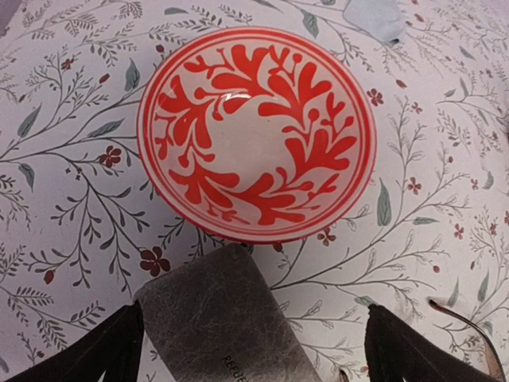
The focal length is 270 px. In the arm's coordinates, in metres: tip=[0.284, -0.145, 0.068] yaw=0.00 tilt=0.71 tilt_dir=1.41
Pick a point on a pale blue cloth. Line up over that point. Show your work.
Pale blue cloth: pixel (378, 17)
Going straight down, the gripper lands at: (245, 310)
Gap right in the picture ≈ 0.142 m
Gap up in the picture ≈ 0.254 m
Picture right, in the arm's axes = (cos(yaw), sin(yaw)) = (cos(0.00), sin(0.00)) = (1.000, 0.000)
Picture up, in the arm's axes = (-sin(yaw), cos(yaw)) = (0.000, 1.000)
Move = gap right × picture right + gap up × picture up = 0.142 × (1.000, 0.000) + 0.254 × (0.000, 1.000) = (0.142, 0.254) m
New position = tip + move = (0.284, -0.145) + (0.142, 0.254) = (0.426, 0.109) m
Distance to move = √(0.142² + 0.254²) = 0.291 m
Lined up to begin with (within 0.02 m)? 0.291 ≥ 0.02, so no
